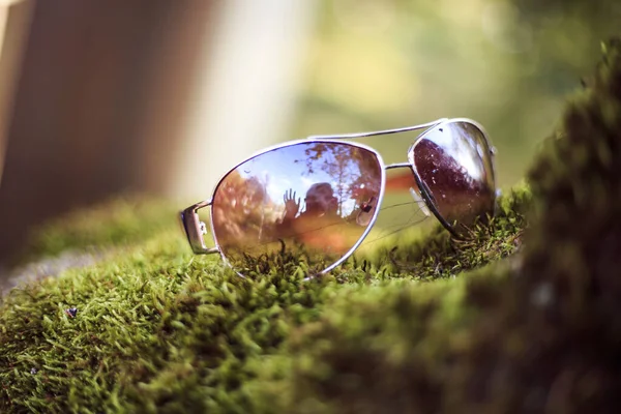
Query: checking depth order, the spot at (218, 315) or the metal frame nearer the camera? Answer in JSON.
Result: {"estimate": "spot at (218, 315)"}
Query: what is distance between the spot at (260, 214) and the sunglasses at (339, 196)
Report lengths in inches. Answer in JSON.
Result: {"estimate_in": 1.1}
Query: Find the distance between the metal frame at (202, 230) and the spot at (248, 293). Report lengths in inches. Answer in JSON.
Result: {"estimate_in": 2.3}
Query: I'd like the distance from the camera to the spot at (260, 214). Report lengths in inches. Answer in JSON.
Result: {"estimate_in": 11.3}
Query: What's the distance between the spot at (538, 303) and the spot at (218, 315) (inches)? Answer in JSON.
Result: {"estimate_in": 3.7}
Query: So how far away from us is the sunglasses at (339, 196) in this picture (inches)? Answer in JSON.
Result: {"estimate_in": 11.4}
